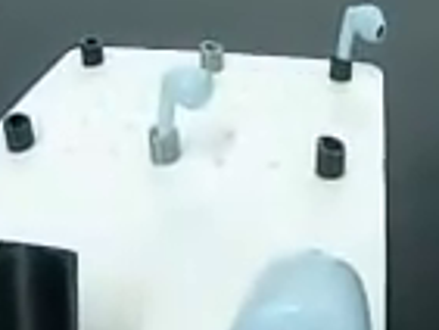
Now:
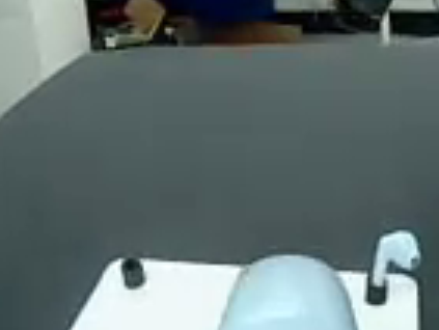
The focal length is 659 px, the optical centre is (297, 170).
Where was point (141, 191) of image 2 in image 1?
[104, 11]
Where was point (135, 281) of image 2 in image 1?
[94, 61]
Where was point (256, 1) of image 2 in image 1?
out of view
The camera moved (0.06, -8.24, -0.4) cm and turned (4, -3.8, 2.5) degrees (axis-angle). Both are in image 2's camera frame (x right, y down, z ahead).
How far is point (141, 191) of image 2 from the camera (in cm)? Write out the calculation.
Same point in image 1: (104, 11)
Lens distortion: too large to triangulate
Estimated depth: about 42.0 cm
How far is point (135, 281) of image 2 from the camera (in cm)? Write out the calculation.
Same point in image 1: (94, 61)
Lens distortion: too large to triangulate
Estimated depth: about 31.7 cm
